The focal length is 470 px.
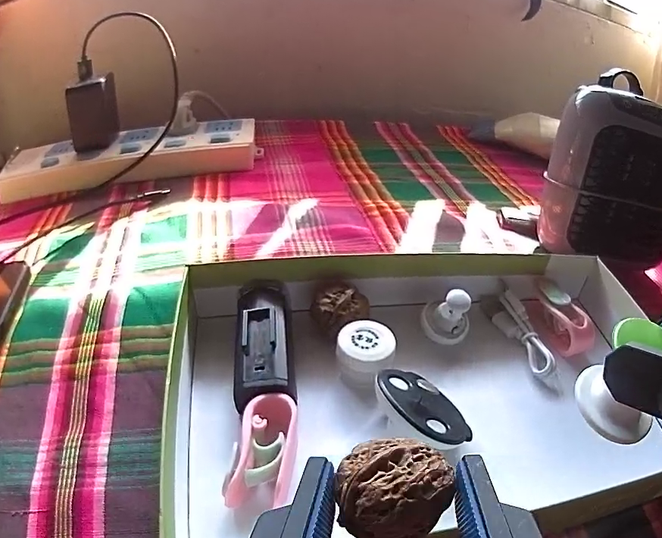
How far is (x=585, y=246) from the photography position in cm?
29.4

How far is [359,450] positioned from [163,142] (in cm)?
36.0

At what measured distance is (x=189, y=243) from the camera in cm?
30.3

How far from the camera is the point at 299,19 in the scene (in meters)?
0.486

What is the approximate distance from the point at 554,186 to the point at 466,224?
76 mm

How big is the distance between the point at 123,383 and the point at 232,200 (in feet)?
0.599

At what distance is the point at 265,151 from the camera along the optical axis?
0.442 metres

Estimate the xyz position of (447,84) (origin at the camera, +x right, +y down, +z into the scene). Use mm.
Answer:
(138, -239, 549)

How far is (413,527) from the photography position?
0.313ft

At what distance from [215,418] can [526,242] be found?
254 millimetres

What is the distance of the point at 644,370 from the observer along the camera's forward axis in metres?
0.105

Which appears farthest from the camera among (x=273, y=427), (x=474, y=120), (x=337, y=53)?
(x=474, y=120)

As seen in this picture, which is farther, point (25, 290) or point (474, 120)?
point (474, 120)

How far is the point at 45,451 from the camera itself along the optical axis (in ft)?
0.570

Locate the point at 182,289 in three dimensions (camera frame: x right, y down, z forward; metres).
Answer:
(-0.069, 0.008, 0.211)

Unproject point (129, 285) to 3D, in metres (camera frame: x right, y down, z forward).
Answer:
(-0.123, 0.006, 0.266)

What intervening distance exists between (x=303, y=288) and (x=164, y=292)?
8.6 centimetres

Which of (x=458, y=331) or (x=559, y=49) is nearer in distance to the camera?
(x=458, y=331)

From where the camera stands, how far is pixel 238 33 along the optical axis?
0.485 meters

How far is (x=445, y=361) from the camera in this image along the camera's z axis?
0.739 ft

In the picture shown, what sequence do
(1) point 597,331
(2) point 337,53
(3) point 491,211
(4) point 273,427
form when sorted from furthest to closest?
1. (2) point 337,53
2. (3) point 491,211
3. (1) point 597,331
4. (4) point 273,427

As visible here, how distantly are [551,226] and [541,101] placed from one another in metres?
0.364

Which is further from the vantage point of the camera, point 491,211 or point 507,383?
point 491,211
